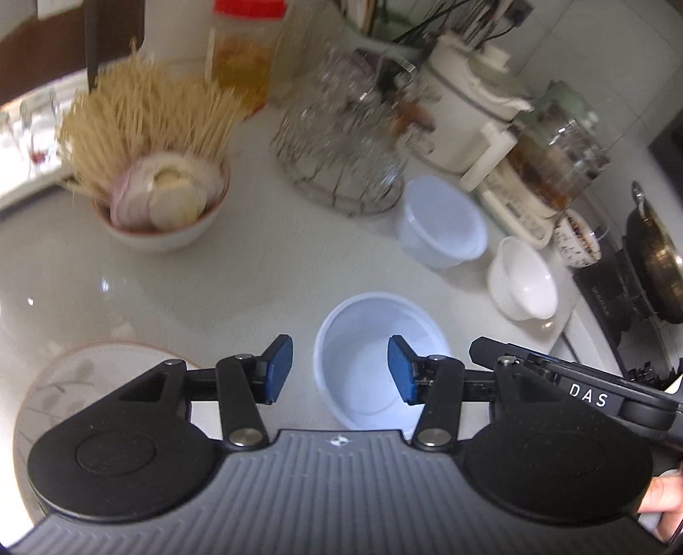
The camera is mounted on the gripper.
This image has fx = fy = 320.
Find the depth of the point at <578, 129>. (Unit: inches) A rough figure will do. 14
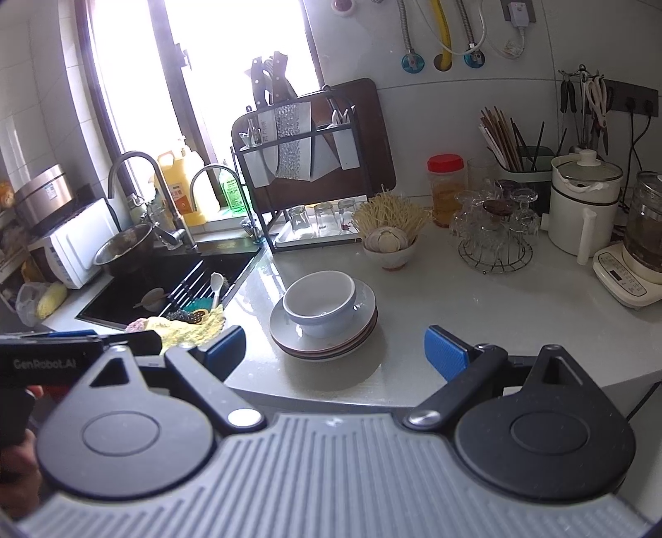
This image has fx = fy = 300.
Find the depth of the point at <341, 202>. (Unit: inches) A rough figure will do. 31
